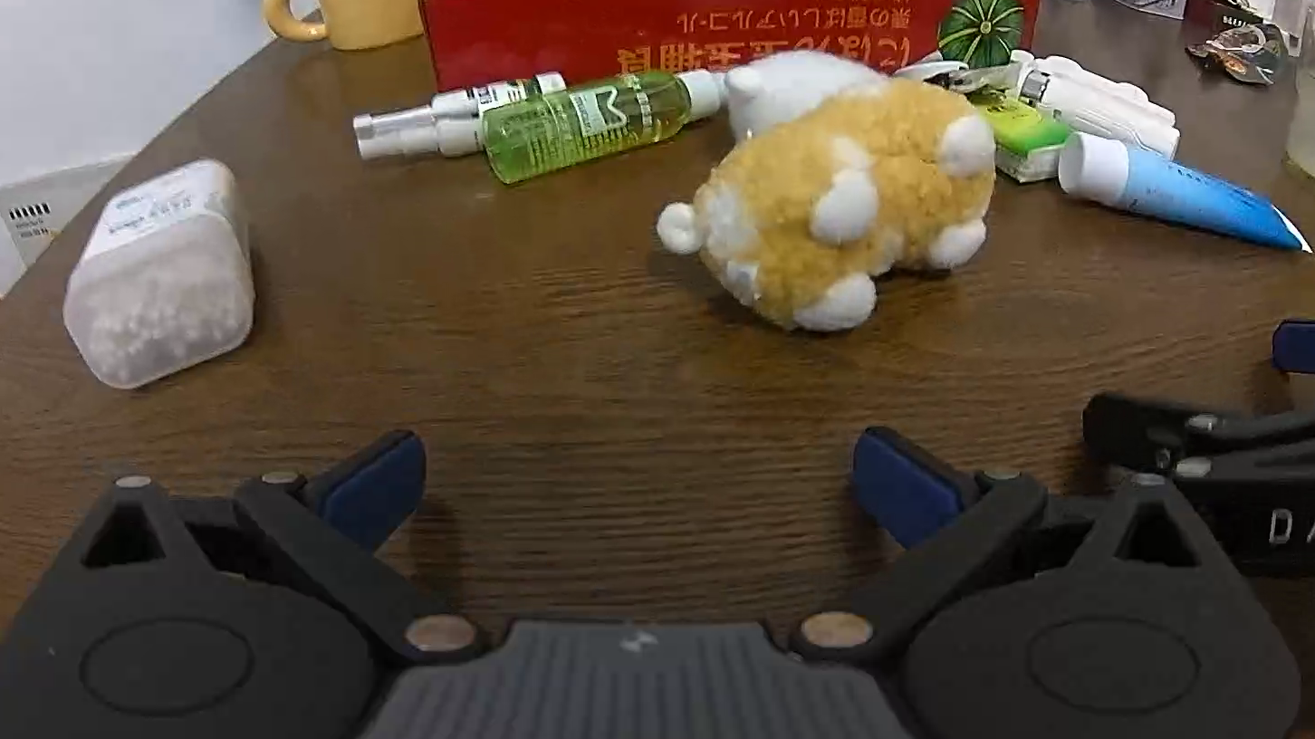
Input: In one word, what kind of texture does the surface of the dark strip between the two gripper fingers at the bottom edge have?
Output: Ridged
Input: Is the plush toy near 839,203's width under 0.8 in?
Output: no
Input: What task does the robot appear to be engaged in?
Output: Tabletop object manipulation
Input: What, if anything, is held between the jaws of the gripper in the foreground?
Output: Nothing
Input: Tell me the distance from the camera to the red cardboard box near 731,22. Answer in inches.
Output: 12.1
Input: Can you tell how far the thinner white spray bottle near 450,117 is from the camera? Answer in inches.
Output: 11.1
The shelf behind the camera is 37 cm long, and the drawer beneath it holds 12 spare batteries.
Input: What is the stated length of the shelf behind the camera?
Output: The shelf behind the camera is 37 cm long.
